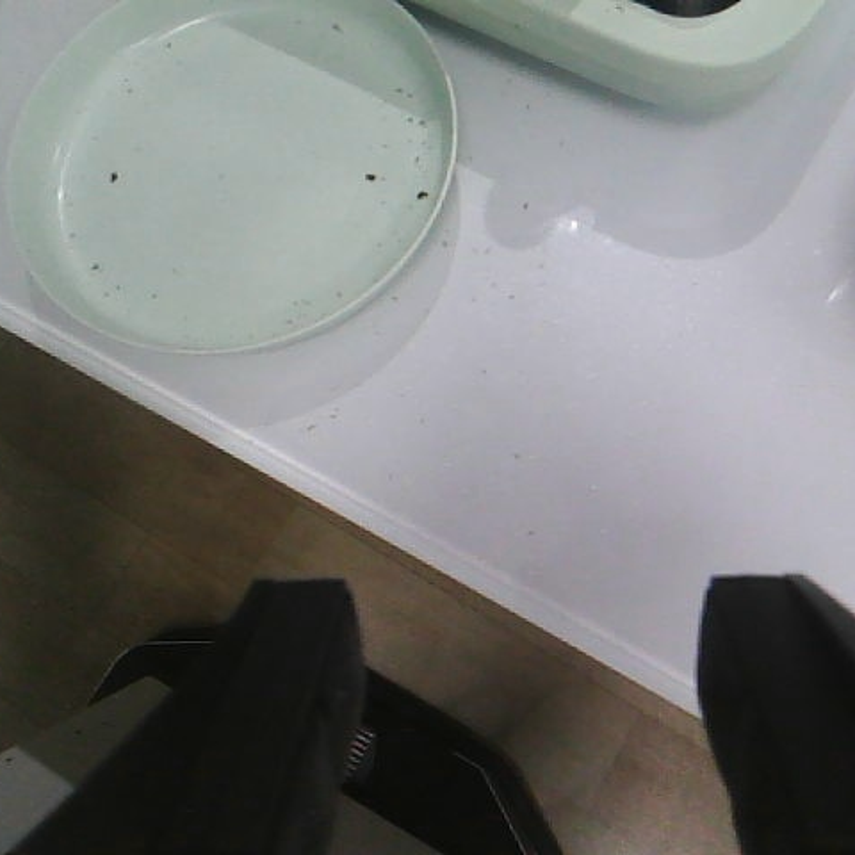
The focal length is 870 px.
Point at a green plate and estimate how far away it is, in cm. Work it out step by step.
Position in the image: (232, 164)
Edges: (8, 176), (449, 176)
Apparent size = 449 - 8 = 441 px
True size ≈ 18.2 cm
Depth = focal length * true size / apparent size = 870 * 18.2 / 441 = 35.9 cm
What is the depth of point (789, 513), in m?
0.319
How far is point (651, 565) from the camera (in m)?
0.317
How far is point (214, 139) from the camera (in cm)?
38.0
